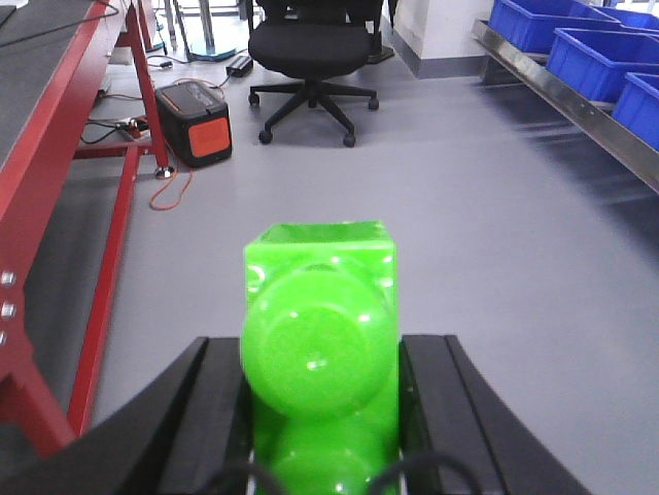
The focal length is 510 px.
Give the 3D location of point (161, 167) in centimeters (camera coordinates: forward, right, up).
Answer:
(204.0, -61.2, 23.2)

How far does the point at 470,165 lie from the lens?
7.075ft

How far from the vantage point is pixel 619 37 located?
2.059 m

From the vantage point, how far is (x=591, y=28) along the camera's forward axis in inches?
85.10

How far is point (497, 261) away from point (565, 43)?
0.913m

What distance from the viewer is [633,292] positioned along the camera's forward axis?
1.613 metres

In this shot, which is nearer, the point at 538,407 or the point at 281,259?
the point at 281,259

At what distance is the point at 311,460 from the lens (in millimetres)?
92

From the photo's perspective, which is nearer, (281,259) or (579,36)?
(281,259)

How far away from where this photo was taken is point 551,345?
1.452 meters

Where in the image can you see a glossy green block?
(319, 299)

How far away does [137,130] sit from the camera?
228.0cm

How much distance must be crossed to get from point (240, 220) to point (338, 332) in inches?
70.78

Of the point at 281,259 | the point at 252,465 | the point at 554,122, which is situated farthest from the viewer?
the point at 554,122

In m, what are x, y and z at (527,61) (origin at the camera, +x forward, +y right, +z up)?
(2.137, 0.885, 0.685)

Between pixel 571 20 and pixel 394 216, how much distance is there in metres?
1.148

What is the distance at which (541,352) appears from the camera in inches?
56.51

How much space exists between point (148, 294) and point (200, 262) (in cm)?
19.4
